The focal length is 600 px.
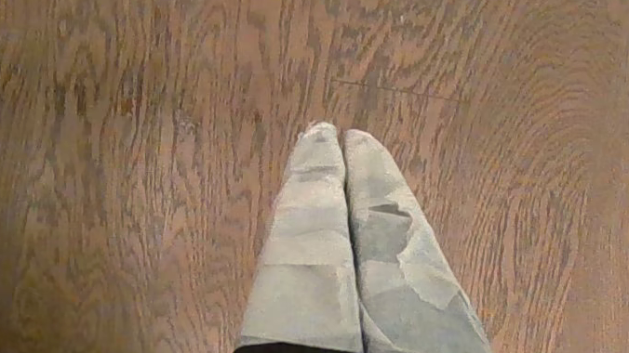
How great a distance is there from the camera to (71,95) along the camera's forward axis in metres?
0.53

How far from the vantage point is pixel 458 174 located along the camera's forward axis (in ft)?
1.86

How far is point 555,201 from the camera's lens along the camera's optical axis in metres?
0.58

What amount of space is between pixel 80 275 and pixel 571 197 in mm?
466

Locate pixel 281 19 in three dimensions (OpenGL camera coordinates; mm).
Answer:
(-30, 140, -537)

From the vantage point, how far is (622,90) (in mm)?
578

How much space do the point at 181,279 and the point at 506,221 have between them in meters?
0.31

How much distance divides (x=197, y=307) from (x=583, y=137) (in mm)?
396

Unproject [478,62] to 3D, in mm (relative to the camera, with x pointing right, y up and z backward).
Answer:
(150, 105, -559)

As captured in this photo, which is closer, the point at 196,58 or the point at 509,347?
the point at 196,58

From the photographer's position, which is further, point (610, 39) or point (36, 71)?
point (610, 39)

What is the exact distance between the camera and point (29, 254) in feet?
1.75

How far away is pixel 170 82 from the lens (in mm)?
533

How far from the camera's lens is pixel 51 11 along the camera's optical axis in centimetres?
51.7

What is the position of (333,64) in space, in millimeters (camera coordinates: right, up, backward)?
(16, 101, -545)

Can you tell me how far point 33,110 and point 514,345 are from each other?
501 millimetres

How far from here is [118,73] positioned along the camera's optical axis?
52.7cm

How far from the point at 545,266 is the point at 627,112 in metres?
0.16

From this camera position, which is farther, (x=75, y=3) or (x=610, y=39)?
(x=610, y=39)

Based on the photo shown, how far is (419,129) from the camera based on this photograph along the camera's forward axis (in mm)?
559

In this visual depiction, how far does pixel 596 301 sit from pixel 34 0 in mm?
594
